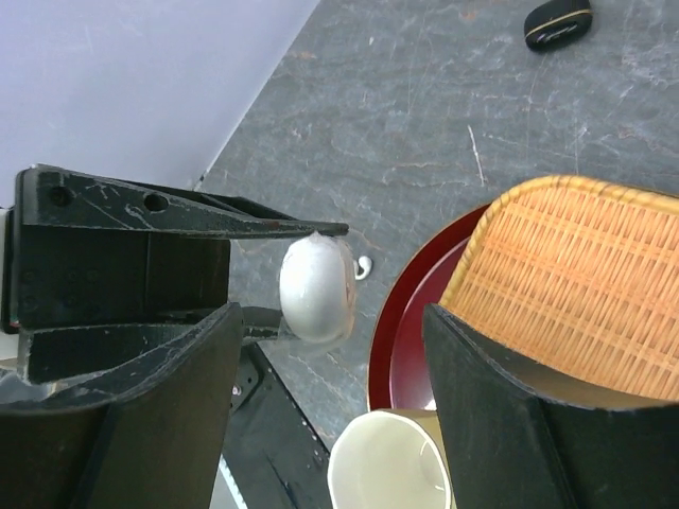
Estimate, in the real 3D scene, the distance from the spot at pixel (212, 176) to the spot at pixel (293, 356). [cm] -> Approx. 33.6 centimeters
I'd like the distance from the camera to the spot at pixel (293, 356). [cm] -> Approx. 46.0 centimeters
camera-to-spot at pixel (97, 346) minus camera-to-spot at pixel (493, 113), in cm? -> Approx. -23.4 centimeters
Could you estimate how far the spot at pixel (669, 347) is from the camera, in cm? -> Approx. 26.1 centimeters
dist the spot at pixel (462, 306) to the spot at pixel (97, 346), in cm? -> Approx. 26.4 centimeters
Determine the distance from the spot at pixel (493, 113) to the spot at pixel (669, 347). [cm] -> Approx. 24.4 centimeters
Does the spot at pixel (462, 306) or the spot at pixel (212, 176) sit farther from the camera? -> The spot at pixel (212, 176)
